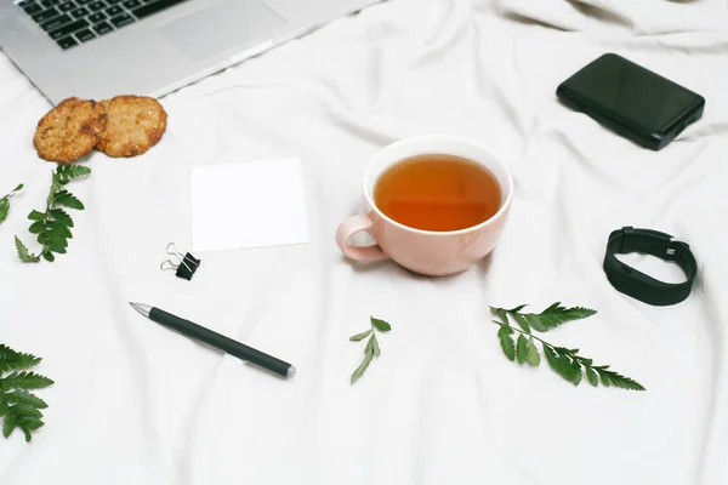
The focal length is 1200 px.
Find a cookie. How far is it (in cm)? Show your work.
Pixel: (69, 130)
Edges: (38, 154), (101, 106)
Apparent span = √((101 - 38)² + (154 - 106)²) = 79 px
True span ≈ 6.5 cm
Distance from the camera = focal length × true span / apparent span = 1200 × 6.5 / 79 = 98.7 cm
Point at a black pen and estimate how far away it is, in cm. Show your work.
Pixel: (216, 340)
Edges: (129, 302), (294, 374)
Apparent span = √((294 - 129)² + (374 - 302)²) = 180 px
True span ≈ 12.4 cm
Distance from the camera = focal length × true span / apparent span = 1200 × 12.4 / 180 = 82.7 cm
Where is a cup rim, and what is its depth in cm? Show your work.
Pixel: (441, 232)
Edges: (362, 183), (512, 192)
Apparent span = √((512 - 362)² + (192 - 183)²) = 150 px
True span ≈ 10.4 cm
Distance from the camera = focal length × true span / apparent span = 1200 × 10.4 / 150 = 83.2 cm
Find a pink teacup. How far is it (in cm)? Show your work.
Pixel: (419, 240)
Edges: (341, 250), (512, 180)
Apparent span = √((512 - 341)² + (250 - 180)²) = 185 px
True span ≈ 13.0 cm
Distance from the camera = focal length × true span / apparent span = 1200 × 13.0 / 185 = 84.3 cm
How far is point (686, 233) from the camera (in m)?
0.89
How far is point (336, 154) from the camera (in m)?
0.98
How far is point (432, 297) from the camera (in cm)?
85.8
